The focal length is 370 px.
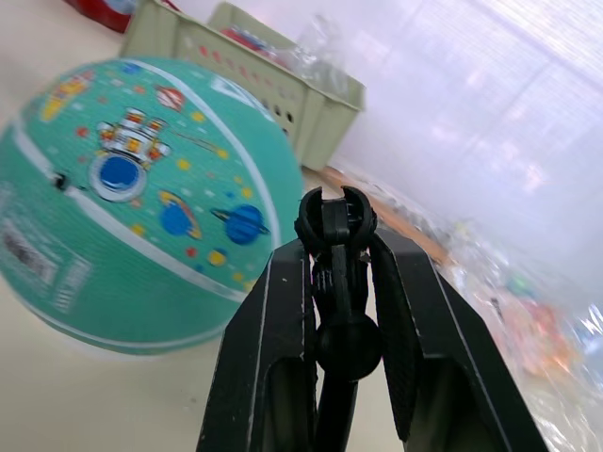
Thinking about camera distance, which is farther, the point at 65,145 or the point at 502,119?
the point at 502,119

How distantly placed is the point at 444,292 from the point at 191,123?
0.14 meters

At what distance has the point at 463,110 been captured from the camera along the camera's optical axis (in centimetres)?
67.3

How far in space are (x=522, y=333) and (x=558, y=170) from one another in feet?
1.20

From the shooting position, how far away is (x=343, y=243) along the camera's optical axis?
0.09 m

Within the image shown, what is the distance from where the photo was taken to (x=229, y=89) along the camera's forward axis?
19.7 cm

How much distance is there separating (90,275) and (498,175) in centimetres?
71.9

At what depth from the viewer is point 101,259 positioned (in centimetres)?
14.9

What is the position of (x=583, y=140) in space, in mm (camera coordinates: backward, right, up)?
(-626, 496, 142)

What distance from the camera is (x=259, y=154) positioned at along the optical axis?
0.19 meters

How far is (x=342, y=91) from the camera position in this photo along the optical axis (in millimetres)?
557

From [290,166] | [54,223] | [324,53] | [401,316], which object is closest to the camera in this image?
[401,316]

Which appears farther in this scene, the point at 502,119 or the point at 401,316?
the point at 502,119

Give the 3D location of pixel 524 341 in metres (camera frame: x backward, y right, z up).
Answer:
(-0.442, 0.276, -0.146)

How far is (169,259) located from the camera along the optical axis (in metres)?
0.16

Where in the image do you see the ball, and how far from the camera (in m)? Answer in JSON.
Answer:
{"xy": [123, 198], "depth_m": 0.148}

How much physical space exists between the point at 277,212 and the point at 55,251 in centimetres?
10.0

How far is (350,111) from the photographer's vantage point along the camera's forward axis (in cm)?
46.4
